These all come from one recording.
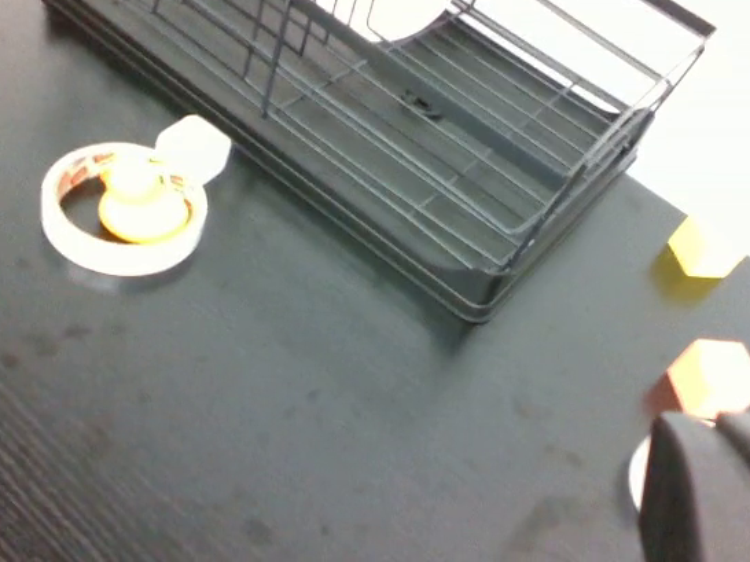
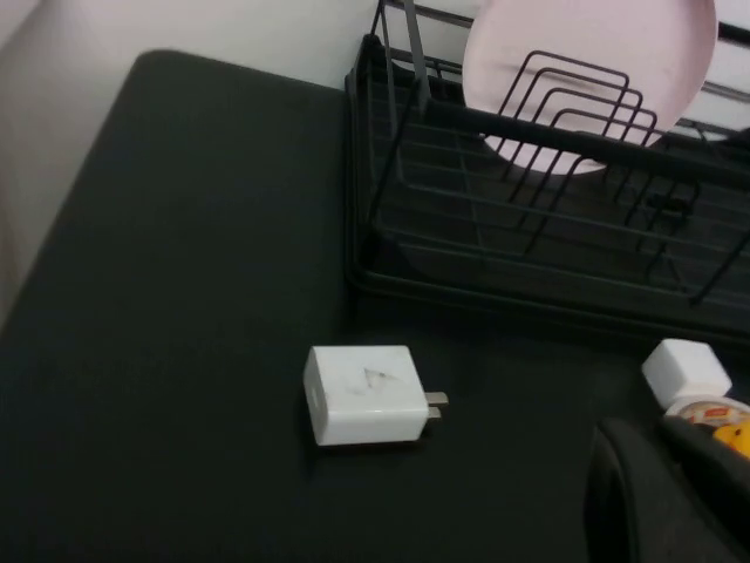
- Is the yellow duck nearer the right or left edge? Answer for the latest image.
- Right
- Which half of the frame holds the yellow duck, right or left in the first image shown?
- Left
